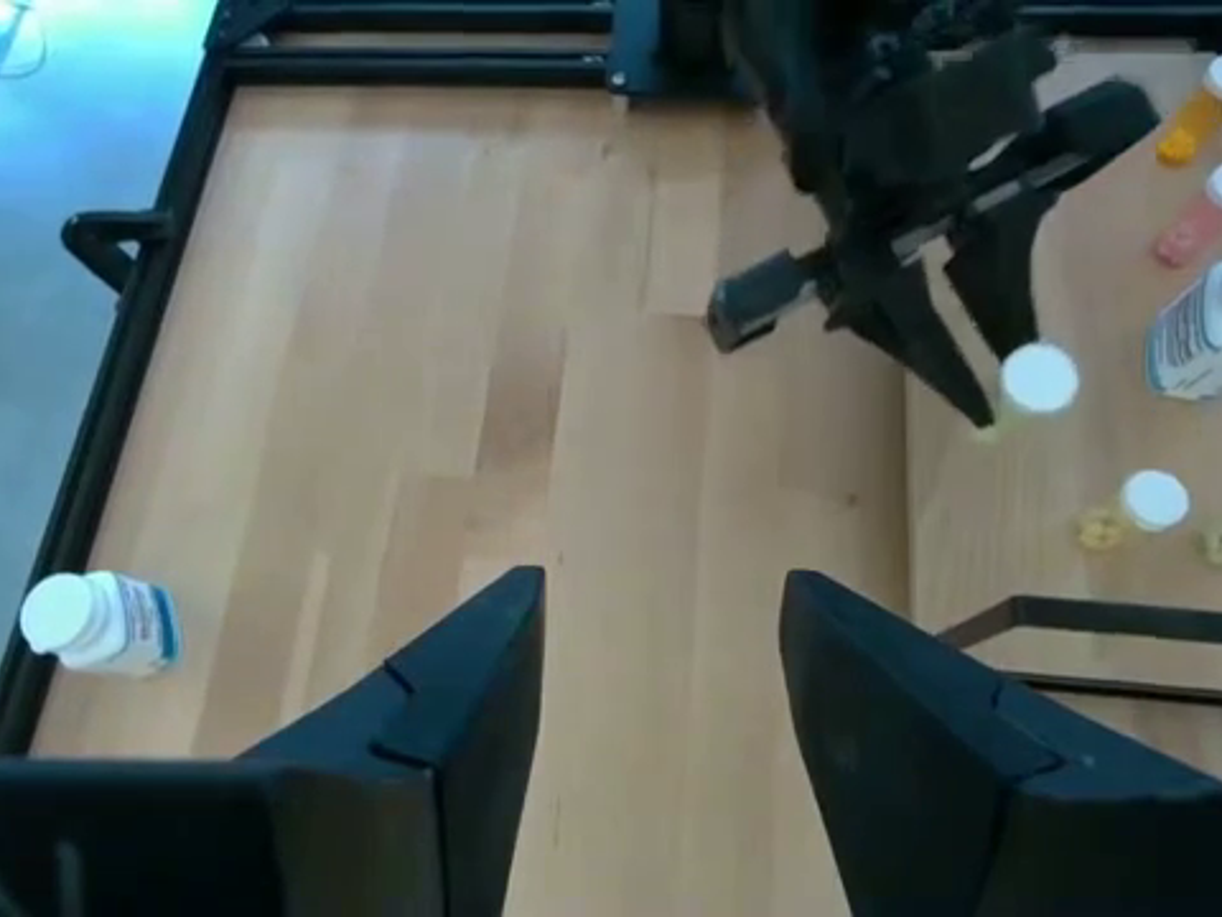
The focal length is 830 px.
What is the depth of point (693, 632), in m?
0.471
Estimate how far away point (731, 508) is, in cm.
49.4
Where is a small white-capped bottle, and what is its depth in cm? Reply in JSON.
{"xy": [1149, 508], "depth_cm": 37.0}
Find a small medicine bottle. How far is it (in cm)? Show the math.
Position in the image: (95, 615)
Edge pixels: (20, 614), (178, 629)
Apparent size = sqrt((178 - 20)**2 + (629 - 614)**2) = 159 px
Real size ~ 8.2 cm
Depth = focal length * real size / apparent size = 830 * 8.2 / 159 = 42.8 cm
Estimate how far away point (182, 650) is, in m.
0.494
